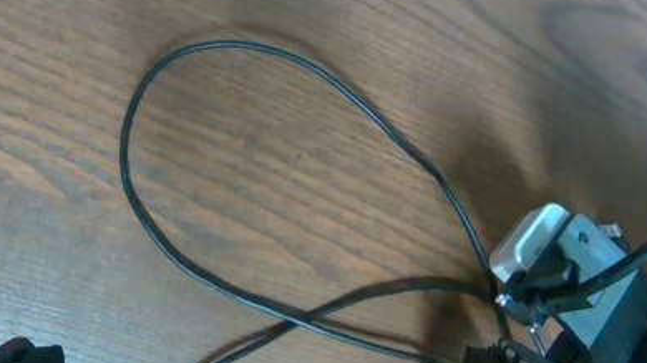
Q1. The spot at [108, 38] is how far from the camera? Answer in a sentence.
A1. It's 0.316 m away.

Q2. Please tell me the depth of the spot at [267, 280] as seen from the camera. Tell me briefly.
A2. Approximately 0.337 m.

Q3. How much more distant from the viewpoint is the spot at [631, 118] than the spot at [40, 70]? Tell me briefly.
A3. 0.170 m, approximately.

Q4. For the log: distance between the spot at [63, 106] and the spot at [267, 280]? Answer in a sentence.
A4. I'd say 0.162 m.

